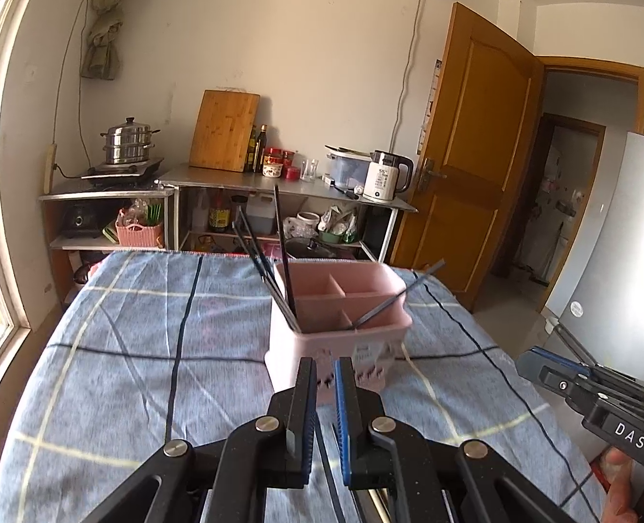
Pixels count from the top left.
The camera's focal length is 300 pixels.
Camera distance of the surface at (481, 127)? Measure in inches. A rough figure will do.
Roughly 54 in

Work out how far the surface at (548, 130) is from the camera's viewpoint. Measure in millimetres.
Roughly 2332 mm

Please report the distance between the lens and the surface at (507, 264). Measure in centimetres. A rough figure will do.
Roughly 300 cm

